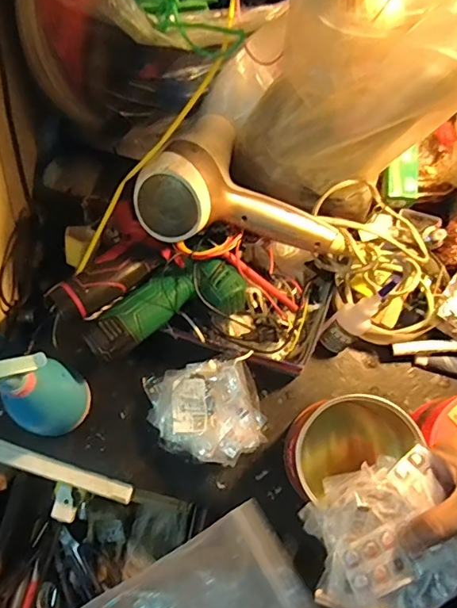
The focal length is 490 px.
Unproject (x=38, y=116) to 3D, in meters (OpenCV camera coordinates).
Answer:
(-0.247, -0.242, 0.638)

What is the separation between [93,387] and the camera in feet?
1.926

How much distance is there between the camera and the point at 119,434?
1.848 ft

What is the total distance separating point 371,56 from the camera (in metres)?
0.420

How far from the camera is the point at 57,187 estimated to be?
0.658 metres

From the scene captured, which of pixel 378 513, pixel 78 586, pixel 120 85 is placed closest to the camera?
pixel 378 513

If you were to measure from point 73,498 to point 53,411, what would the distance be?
0.150 m

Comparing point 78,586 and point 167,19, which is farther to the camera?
point 78,586

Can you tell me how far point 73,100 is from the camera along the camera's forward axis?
57.7cm

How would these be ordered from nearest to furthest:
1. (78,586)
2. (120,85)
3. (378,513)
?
(378,513) < (120,85) < (78,586)

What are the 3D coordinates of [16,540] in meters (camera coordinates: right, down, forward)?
(-0.309, 0.344, 0.672)

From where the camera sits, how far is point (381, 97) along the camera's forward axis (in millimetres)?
440

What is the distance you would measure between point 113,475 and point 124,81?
1.441ft

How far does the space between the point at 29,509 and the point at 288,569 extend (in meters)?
0.479

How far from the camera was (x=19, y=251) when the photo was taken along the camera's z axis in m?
0.578

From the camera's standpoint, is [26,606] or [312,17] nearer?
[312,17]

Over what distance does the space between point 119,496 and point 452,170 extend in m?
0.547

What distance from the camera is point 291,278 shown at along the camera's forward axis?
0.573 meters

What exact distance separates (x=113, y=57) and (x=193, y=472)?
456 millimetres

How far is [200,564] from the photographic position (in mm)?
386

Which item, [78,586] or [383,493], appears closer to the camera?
[383,493]

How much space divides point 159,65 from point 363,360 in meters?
0.406

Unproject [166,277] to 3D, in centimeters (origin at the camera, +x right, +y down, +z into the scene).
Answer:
(-6.8, -2.7, 53.2)
